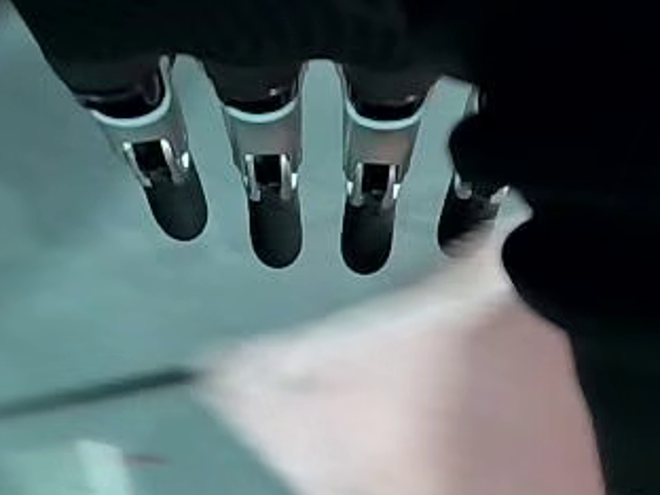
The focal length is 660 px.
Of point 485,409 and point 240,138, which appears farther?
point 485,409

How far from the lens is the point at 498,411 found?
27.9 centimetres

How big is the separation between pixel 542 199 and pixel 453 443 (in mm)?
240

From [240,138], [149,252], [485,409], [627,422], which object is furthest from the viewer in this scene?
[149,252]

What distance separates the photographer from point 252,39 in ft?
0.290

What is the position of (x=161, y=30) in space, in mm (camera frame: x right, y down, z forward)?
(-21, -27, 90)

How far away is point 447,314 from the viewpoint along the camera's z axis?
29.1cm

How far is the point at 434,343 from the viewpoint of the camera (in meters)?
0.294

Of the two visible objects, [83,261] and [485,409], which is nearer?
[485,409]

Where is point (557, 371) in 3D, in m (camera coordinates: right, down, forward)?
(0.094, 0.051, 0.266)

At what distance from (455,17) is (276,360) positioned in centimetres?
28.5

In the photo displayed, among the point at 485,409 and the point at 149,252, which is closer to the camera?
the point at 485,409

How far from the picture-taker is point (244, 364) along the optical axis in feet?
1.146

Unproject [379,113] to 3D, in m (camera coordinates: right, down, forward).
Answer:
(0.010, -0.026, 0.139)

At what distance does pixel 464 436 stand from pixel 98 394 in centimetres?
23.9

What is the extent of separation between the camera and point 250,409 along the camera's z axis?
348 millimetres

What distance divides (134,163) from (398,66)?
89 millimetres

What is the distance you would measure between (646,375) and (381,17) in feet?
0.155

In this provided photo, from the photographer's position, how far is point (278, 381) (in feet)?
1.110

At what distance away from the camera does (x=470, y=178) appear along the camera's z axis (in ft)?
0.266

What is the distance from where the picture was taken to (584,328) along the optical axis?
0.071 metres

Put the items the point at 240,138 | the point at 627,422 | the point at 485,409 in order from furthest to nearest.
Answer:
the point at 485,409 > the point at 240,138 > the point at 627,422
